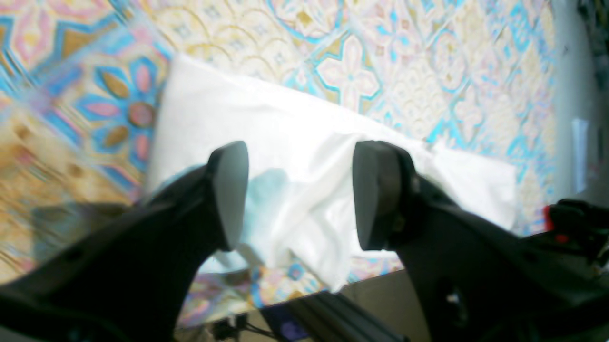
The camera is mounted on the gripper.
Judge whether the spot at <29, 80> lies more than 300 millimeters away from the camera. Yes or no? no
What is the distance between the camera and the T-shirt near <285, 124>? 232 millimeters
What's the range from the camera to the spot at <261, 158>? 219 millimeters
Give the depth of the spot at <456, 136> relative to the camera. 392 millimeters
Tell me which of the spot at <398, 45> and the spot at <169, 89> is more distant from the lens. the spot at <398, 45>
Would you say the spot at <443, 81> lies more than 300 millimeters from where the camera is? Yes or no? yes
Any idea how far the spot at <398, 45> is from the spot at <261, 158>? 228 millimeters
